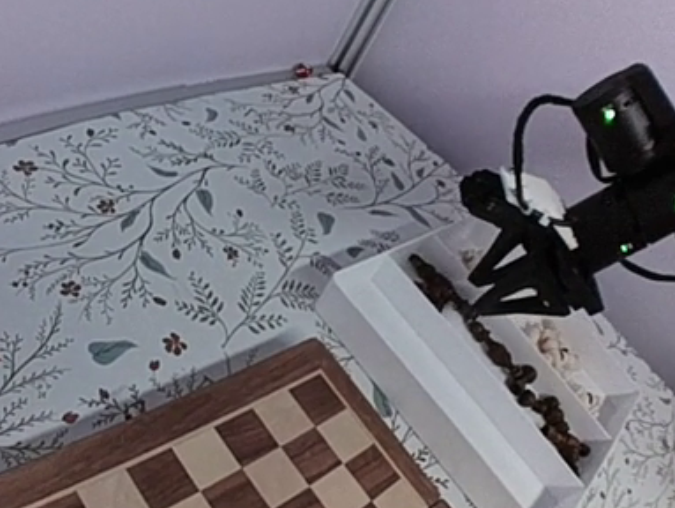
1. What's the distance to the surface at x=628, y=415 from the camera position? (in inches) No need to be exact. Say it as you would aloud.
Twenty-one inches
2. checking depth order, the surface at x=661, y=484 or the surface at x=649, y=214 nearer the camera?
The surface at x=649, y=214
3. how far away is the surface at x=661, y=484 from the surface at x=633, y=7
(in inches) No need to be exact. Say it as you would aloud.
Twenty-one inches
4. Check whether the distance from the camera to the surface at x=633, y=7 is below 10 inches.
Nope
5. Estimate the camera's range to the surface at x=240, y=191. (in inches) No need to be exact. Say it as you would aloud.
Twenty-one inches
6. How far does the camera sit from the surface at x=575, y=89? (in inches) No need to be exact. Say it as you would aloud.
Twenty-seven inches
